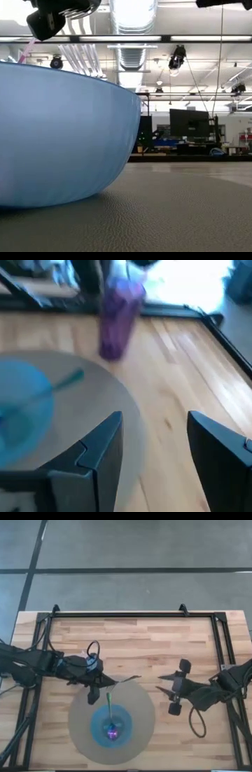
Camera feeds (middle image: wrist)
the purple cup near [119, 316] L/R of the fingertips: Left.
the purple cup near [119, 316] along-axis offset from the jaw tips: 0.354 m.
